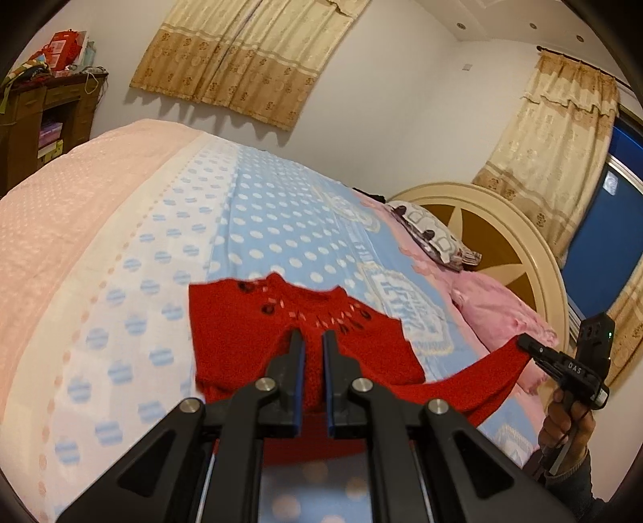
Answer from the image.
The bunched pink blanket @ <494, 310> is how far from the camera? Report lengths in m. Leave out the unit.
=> 0.719
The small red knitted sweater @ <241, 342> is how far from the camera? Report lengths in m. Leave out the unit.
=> 0.298
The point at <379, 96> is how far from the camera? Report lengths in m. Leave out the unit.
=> 1.769
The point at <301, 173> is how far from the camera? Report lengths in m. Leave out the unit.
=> 1.179
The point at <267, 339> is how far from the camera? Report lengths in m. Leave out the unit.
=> 0.322
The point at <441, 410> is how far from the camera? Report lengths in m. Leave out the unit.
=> 0.061
